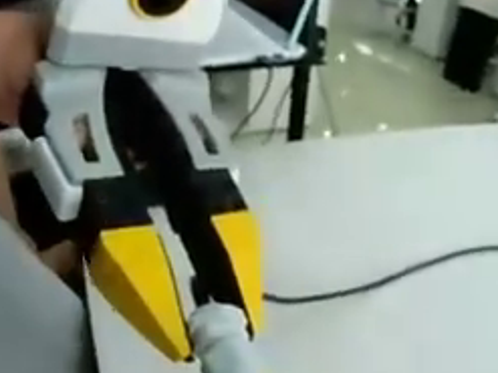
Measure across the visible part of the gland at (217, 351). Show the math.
Physical span ≈ 1.9 cm
Edge pixels: (197, 358), (251, 342)
Apparent span = sqrt((251 - 197)^2 + (358 - 342)^2) = 56 px
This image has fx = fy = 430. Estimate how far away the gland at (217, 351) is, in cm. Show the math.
Depth = focal length * physical span / apparent span = 430 * 1.9 / 56 = 14.6 cm
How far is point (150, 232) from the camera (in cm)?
14.3
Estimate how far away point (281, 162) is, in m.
0.610
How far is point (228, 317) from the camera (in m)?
0.142
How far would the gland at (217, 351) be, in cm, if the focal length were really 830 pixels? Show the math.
Depth = focal length * physical span / apparent span = 830 * 1.9 / 56 = 28.2 cm
